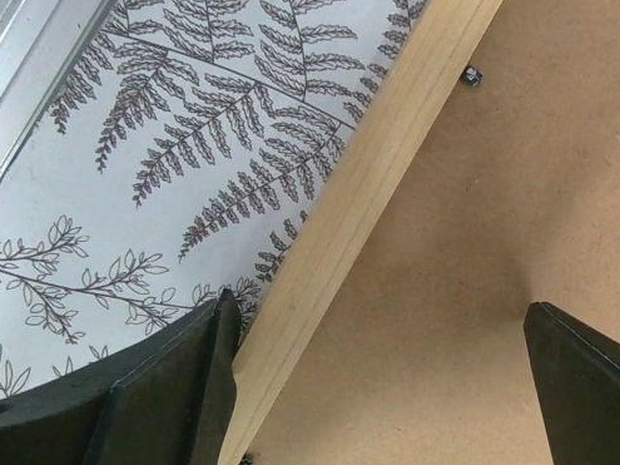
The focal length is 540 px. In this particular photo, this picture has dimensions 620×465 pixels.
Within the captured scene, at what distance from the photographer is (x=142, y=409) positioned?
3.55 inches

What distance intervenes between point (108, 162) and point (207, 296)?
0.143ft

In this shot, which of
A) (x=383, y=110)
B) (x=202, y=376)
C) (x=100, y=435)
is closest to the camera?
(x=100, y=435)

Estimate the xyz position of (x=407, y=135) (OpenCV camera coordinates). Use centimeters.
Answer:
(2.6, -2.5, 13.8)

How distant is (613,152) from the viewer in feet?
0.46

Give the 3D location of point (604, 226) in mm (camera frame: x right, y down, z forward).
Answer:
(84, -2, 142)

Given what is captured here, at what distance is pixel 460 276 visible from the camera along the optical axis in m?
0.15

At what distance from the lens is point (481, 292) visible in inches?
5.81

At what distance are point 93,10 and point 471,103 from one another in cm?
10.7

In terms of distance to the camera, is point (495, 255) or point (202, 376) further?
point (495, 255)

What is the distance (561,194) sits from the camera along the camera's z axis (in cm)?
14.2

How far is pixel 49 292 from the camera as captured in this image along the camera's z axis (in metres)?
0.16

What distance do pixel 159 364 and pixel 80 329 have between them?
69 millimetres

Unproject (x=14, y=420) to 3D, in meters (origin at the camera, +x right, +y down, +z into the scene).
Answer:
(-0.035, 0.023, 0.070)

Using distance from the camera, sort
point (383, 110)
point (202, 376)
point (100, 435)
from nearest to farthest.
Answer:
point (100, 435), point (202, 376), point (383, 110)

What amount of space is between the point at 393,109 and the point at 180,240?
6.7 cm

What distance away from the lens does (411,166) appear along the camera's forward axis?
14.3cm

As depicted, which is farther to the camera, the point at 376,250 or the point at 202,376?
the point at 376,250

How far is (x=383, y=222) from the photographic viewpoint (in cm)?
14.6

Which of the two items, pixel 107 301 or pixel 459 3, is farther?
pixel 107 301

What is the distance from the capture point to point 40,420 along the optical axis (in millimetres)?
70
